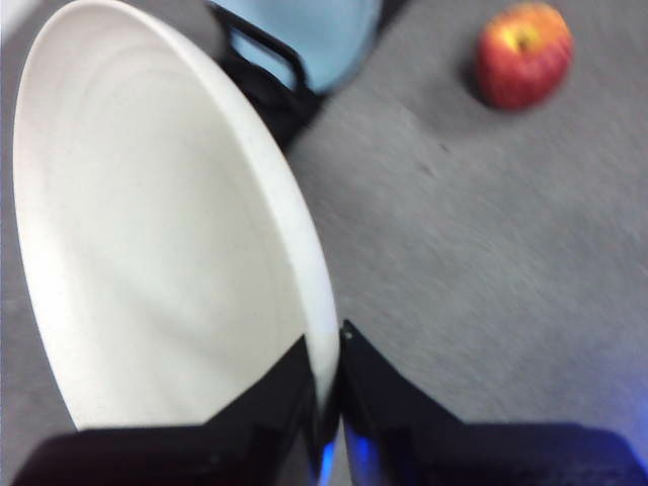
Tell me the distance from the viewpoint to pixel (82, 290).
Approx. 8.7 inches
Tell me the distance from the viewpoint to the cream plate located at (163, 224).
Approx. 7.1 inches
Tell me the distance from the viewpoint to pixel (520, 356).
Approx. 13.4 inches
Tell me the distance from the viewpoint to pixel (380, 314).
Approx. 14.6 inches
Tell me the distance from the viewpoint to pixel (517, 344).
Approx. 13.5 inches
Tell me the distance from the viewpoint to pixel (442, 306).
Approx. 14.3 inches
